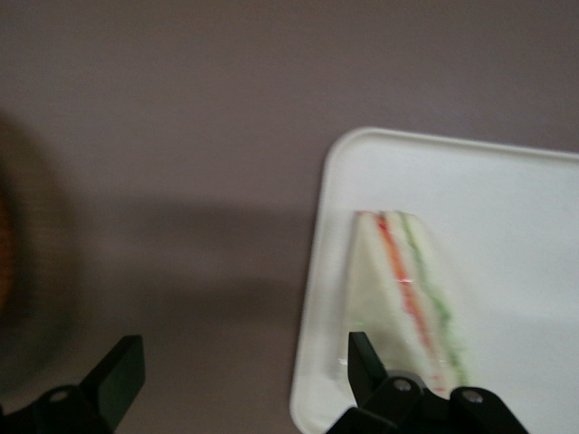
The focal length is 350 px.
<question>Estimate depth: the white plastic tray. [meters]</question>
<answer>0.277 m.</answer>
